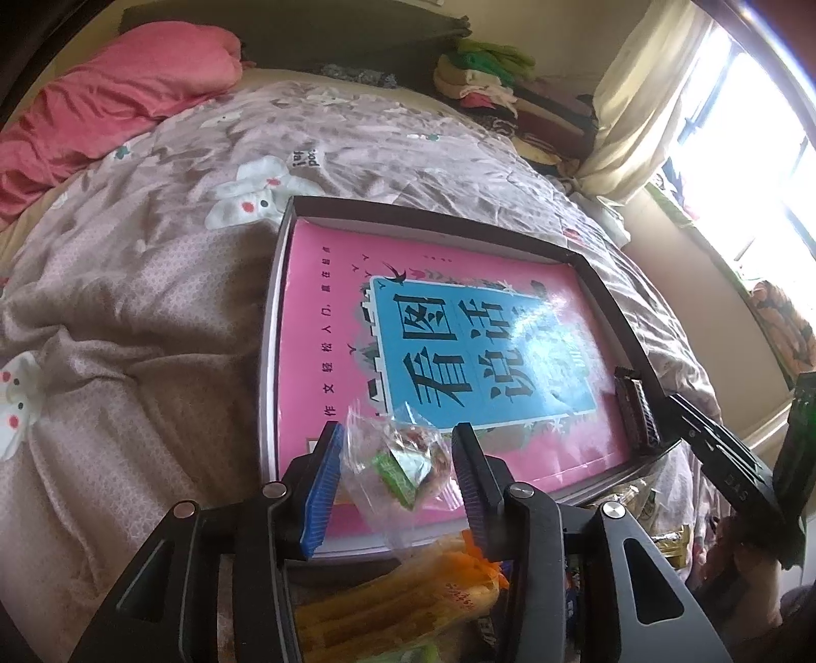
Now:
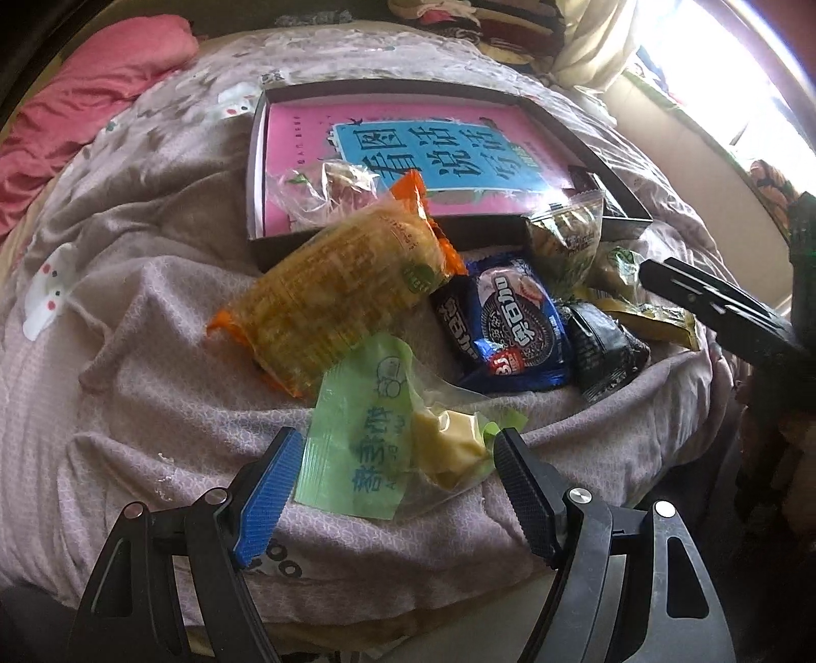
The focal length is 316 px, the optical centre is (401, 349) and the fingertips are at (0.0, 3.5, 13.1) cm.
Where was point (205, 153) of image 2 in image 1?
[201, 300]
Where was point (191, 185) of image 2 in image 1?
[178, 357]
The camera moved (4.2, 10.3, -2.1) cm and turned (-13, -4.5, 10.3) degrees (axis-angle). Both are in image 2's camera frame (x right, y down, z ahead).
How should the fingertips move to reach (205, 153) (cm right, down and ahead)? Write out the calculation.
Match in image 1: (201, 300)
Lens distortion: too large to triangulate
Depth by eye ≈ 16.5 cm
Right of the camera ≈ -14.4 cm
Down from the camera ≈ -14.4 cm
Offset = (right, down, depth) - fingertips = (-14.4, -14.4, 16.5) - (0.0, 3.5, 13.1) = (-14.4, -17.9, 3.4) cm
Between the fingers? no
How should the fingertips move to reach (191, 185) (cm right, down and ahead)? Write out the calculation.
Match in image 1: (178, 357)
Lens distortion: too large to triangulate
Depth by eye ≈ 15.7 cm
Right of the camera ≈ -14.2 cm
Down from the camera ≈ -11.1 cm
Offset = (right, down, depth) - fingertips = (-14.2, -11.1, 15.7) - (0.0, 3.5, 13.1) = (-14.2, -14.6, 2.6) cm
Between the fingers? no
